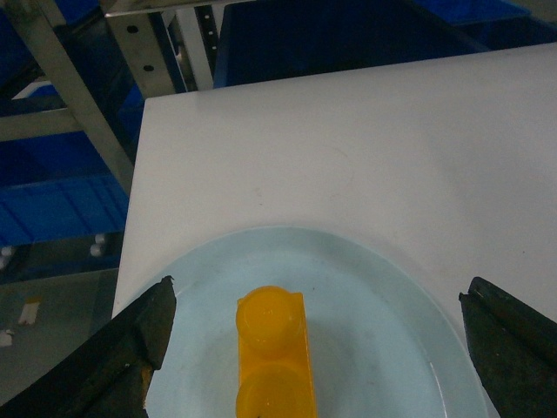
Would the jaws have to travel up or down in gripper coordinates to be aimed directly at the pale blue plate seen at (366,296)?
down

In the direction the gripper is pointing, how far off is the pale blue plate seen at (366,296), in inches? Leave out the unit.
2.9

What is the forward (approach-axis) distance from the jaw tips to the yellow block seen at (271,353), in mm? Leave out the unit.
15

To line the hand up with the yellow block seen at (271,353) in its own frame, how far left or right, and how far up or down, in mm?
14 to the left, 44 down

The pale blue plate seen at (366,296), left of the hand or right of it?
right

